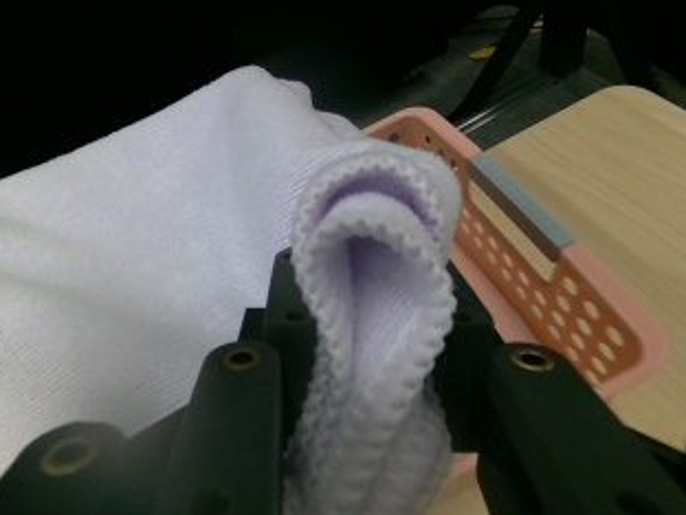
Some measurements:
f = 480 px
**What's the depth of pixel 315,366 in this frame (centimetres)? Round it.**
8

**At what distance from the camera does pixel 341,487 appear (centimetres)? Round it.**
8

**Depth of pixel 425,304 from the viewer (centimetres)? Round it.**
8

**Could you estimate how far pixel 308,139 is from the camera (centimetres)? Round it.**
16

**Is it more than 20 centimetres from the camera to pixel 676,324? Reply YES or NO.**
YES

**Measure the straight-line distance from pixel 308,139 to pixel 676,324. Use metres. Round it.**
0.25

